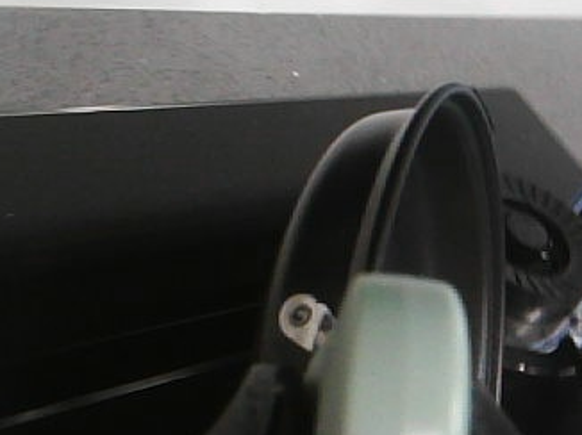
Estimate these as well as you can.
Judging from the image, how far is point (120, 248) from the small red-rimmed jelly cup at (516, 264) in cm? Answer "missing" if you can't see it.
missing

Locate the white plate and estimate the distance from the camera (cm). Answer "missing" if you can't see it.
missing

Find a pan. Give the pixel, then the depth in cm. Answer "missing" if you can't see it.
(399, 186), 18.0 centimetres

